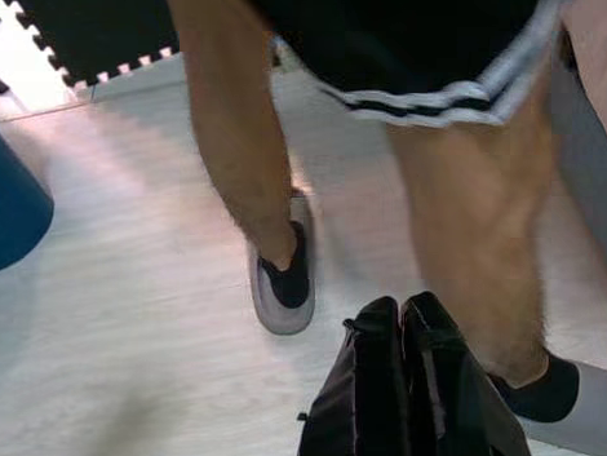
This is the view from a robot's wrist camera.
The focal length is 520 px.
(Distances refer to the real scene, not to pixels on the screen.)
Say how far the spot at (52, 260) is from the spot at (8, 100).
48.1 cm
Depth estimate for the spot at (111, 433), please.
Its depth is about 77.2 cm.
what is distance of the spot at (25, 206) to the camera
I'd estimate 96.4 cm.
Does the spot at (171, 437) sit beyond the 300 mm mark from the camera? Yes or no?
yes
